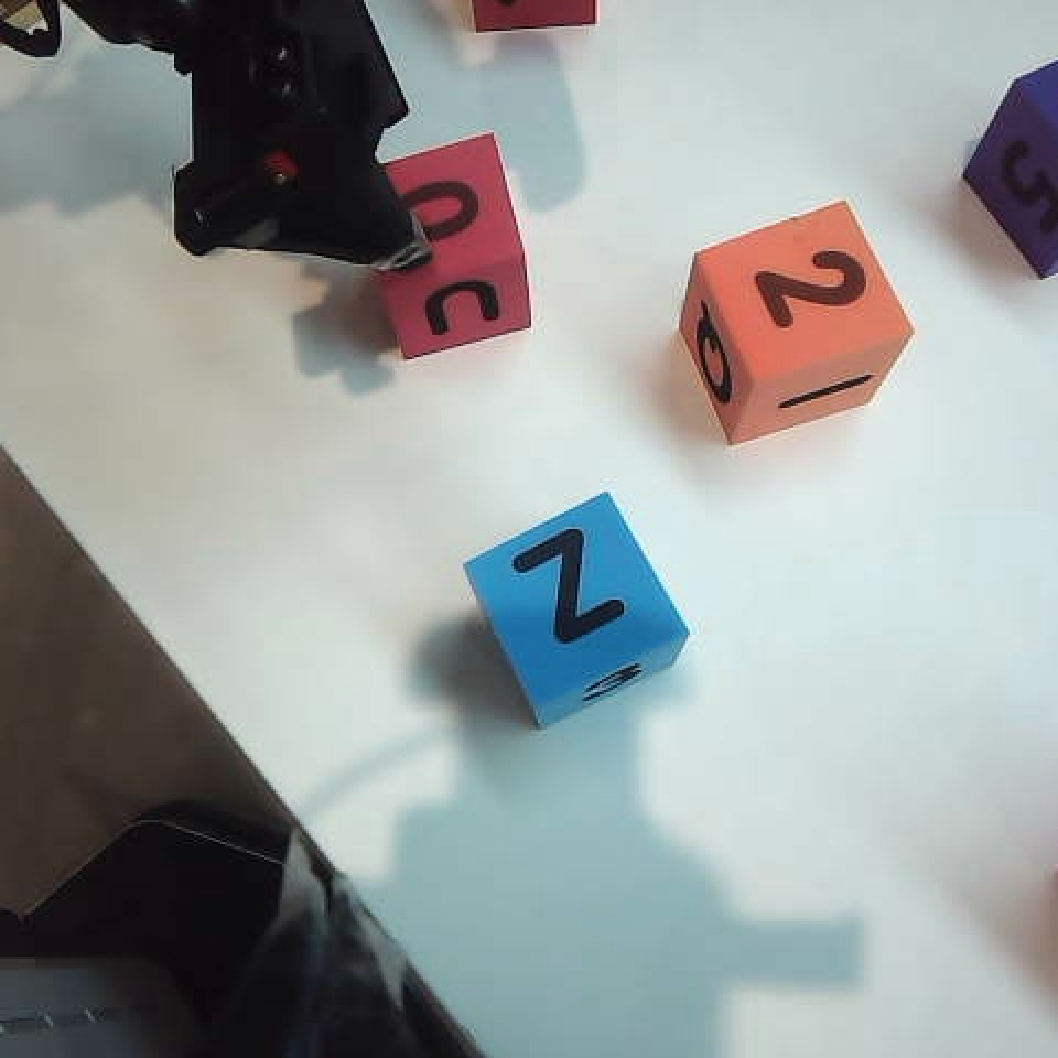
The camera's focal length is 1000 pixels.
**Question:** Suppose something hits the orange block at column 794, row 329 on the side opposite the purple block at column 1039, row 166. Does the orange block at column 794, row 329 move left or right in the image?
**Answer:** right

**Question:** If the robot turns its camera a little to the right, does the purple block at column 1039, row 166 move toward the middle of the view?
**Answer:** yes

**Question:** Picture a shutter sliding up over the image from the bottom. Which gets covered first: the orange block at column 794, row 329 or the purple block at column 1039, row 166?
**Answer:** the orange block

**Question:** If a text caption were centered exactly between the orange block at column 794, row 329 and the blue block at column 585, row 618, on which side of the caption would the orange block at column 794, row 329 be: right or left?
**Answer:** right

